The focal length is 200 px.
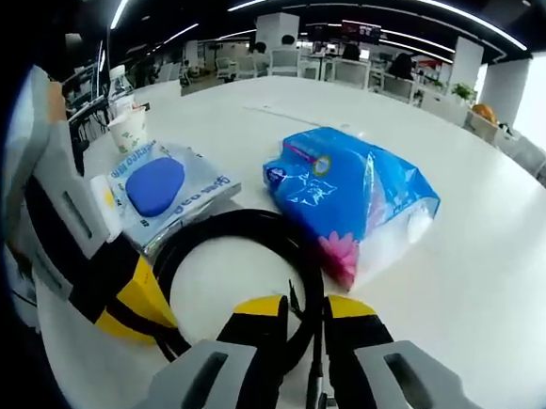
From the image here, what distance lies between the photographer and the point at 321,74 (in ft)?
9.31

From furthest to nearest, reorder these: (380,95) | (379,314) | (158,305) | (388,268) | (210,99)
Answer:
(380,95) > (210,99) > (388,268) > (379,314) > (158,305)

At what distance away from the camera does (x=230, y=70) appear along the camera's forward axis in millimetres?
3621

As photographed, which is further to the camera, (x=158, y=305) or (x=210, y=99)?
(x=210, y=99)

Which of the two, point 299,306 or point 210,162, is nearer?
point 299,306

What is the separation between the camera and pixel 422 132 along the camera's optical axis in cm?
37.9

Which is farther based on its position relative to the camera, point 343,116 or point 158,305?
point 343,116

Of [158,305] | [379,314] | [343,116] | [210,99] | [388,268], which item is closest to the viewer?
[158,305]

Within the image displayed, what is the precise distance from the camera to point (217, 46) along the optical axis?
3.68 meters

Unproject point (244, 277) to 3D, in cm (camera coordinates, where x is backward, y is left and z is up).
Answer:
(-13.9, 2.2, -5.3)

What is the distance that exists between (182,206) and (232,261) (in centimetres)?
6.7

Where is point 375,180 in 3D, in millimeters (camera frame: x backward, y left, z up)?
(-121, -68, 17)

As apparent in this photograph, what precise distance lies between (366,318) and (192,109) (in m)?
0.60

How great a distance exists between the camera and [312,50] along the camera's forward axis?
2749 mm

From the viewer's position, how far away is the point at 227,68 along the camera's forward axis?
142.92 inches

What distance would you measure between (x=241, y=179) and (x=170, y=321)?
0.17 m

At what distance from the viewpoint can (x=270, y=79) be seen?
0.88m

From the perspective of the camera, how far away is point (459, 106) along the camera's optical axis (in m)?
1.55

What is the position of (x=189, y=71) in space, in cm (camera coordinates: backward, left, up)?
(-405.5, 231.8, 341.7)

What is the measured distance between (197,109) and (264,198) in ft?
1.45

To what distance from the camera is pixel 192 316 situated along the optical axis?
0.381 feet

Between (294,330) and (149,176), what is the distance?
0.742 ft

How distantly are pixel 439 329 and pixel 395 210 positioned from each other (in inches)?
4.05
